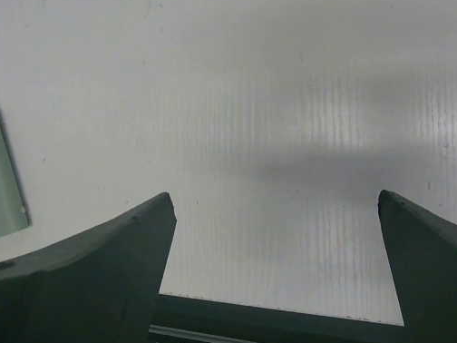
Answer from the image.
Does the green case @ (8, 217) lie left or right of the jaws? left
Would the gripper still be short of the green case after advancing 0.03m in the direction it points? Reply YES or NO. YES
